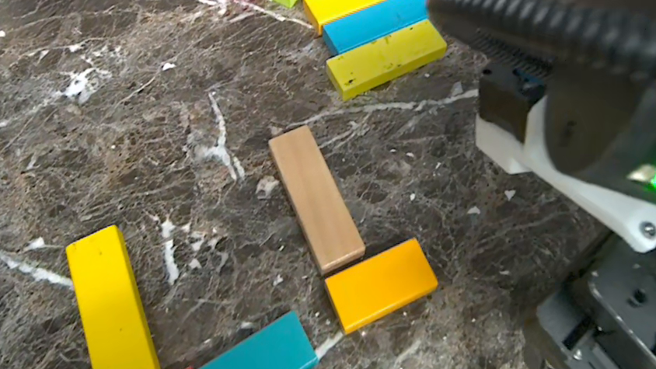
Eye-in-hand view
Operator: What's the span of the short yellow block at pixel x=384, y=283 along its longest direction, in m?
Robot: Around 0.059 m
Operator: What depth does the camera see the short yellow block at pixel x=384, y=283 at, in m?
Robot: Around 0.300 m
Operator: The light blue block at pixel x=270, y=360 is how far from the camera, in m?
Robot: Around 0.278 m
